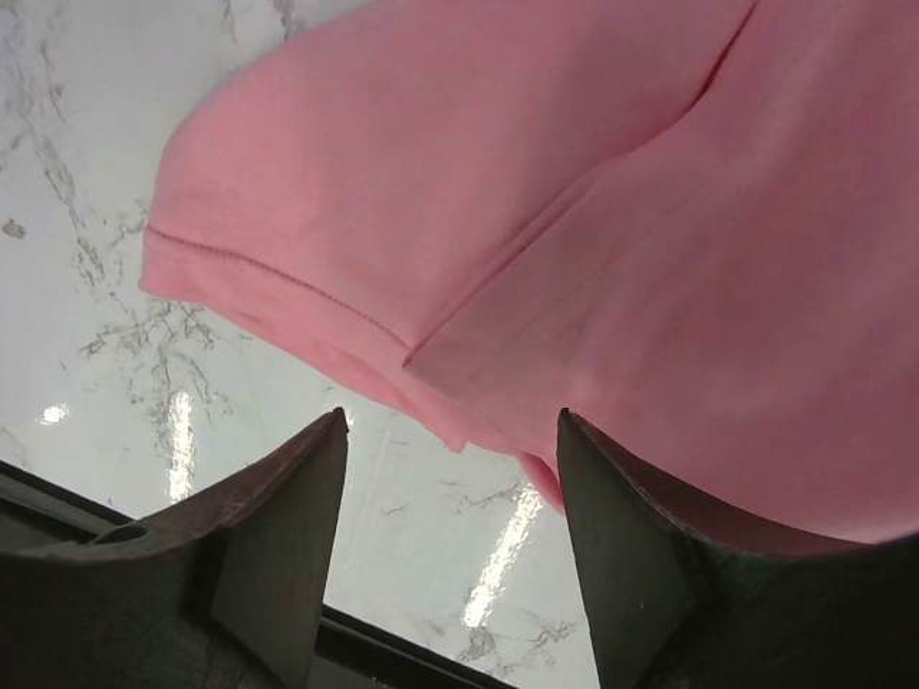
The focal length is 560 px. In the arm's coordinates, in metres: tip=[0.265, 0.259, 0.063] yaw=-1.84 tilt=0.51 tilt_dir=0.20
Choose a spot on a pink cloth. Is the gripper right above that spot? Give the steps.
Pink cloth: pixel (633, 214)
Where the gripper would land: (467, 388)
Offset right in the image ≈ 0.041 m
Offset up in the image ≈ 0.054 m
Image right, in the arm's axes = (cos(yaw), sin(yaw)) = (cos(-1.84), sin(-1.84)) = (-0.266, -0.964)
Image up, in the arm's axes = (-sin(yaw), cos(yaw)) = (0.964, -0.266)
Move = offset right × image right + offset up × image up = 0.041 × (-0.266, -0.964) + 0.054 × (0.964, -0.266) = (0.041, -0.054) m
Goal = tip + move = (0.265, 0.259) + (0.041, -0.054) = (0.306, 0.205) m
Length of the move = √(0.041² + (-0.054)²) = 0.068 m
Lined up (within 0.02 m)? 0.068 ≥ 0.02, so no
